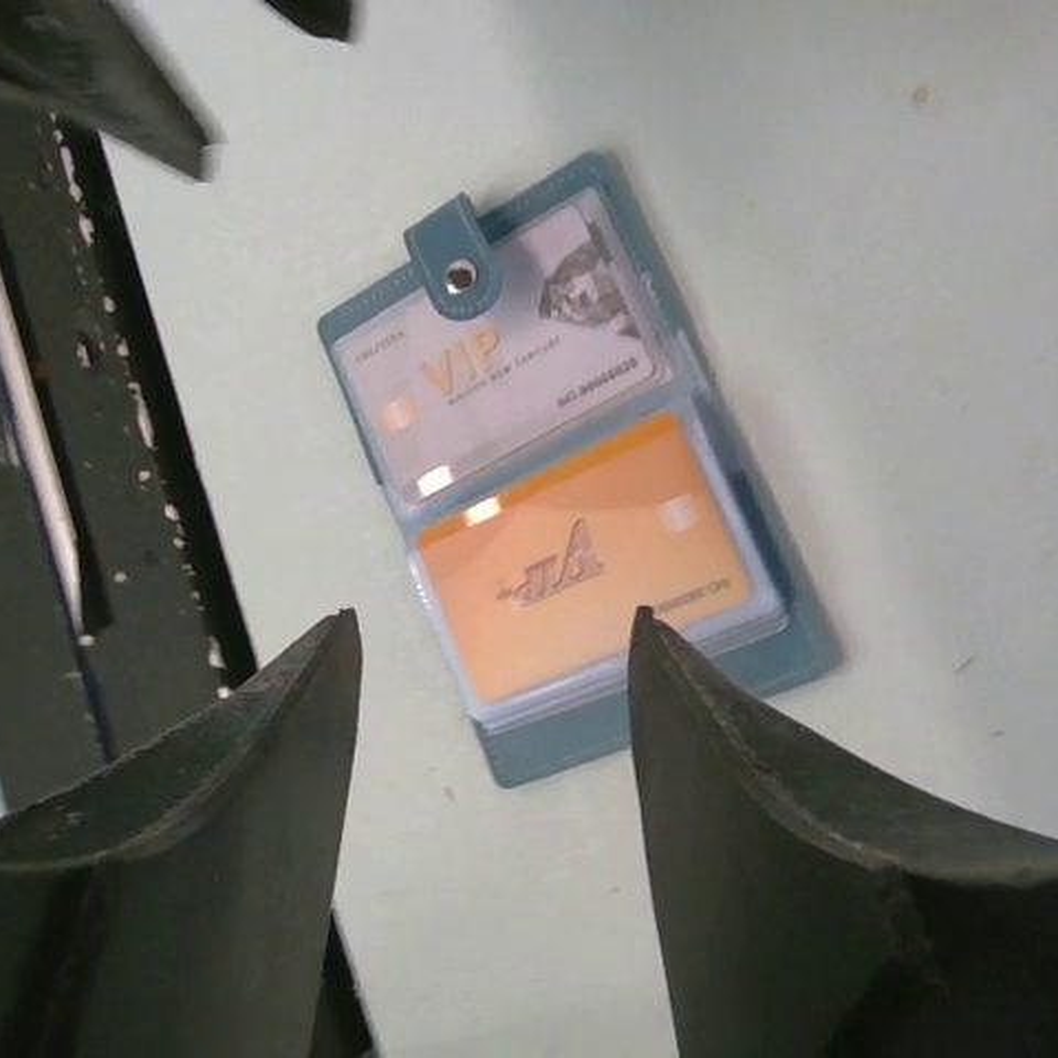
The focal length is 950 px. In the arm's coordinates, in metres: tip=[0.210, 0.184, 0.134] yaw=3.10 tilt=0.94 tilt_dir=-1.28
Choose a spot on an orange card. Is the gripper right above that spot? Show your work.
Orange card: pixel (585, 574)
Going straight down, the gripper lands at: (664, 586)
Gap right in the image ≈ -0.022 m
Gap up in the image ≈ 0.002 m
Image right, in the arm's axes = (cos(yaw), sin(yaw)) = (cos(3.10), sin(3.10)) = (-0.999, 0.042)
Image up, in the arm's axes = (-sin(yaw), cos(yaw)) = (-0.042, -0.999)
Move = gap right × image right + gap up × image up = -0.022 × (-0.999, 0.042) + 0.002 × (-0.042, -0.999) = (0.022, -0.003) m
Target = tip + move = (0.210, 0.184) + (0.022, -0.003) = (0.232, 0.181) m
Distance to move = √(0.022² + (-0.003)²) = 0.022 m
Lined up (within 0.02 m)? 0.022 ≥ 0.02, so no
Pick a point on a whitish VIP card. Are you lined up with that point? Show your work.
Whitish VIP card: pixel (508, 364)
Going straight down, the gripper lands at: (664, 586)
Gap right in the image ≈ -0.049 m
Gap up in the image ≈ 0.062 m
Image right, in the arm's axes = (cos(yaw), sin(yaw)) = (cos(3.10), sin(3.10)) = (-0.999, 0.042)
Image up, in the arm's axes = (-sin(yaw), cos(yaw)) = (-0.042, -0.999)
Move = gap right × image right + gap up × image up = -0.049 × (-0.999, 0.042) + 0.062 × (-0.042, -0.999) = (0.046, -0.064) m
Target = tip + move = (0.210, 0.184) + (0.046, -0.064) = (0.256, 0.120) m
Distance to move = √(0.046² + (-0.064)²) = 0.079 m
Lined up (within 0.02 m)? 0.079 ≥ 0.02, so no
